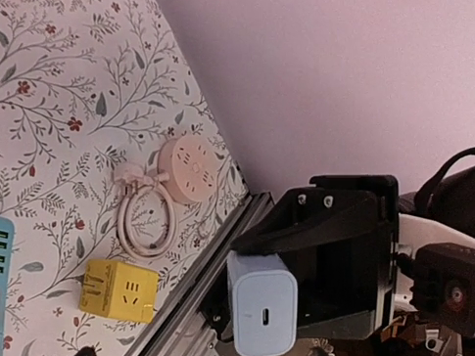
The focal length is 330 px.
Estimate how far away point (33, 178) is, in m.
0.32
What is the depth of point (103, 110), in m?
0.40
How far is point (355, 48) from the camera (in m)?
0.46
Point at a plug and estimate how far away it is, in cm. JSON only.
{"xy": [262, 303], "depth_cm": 13.3}
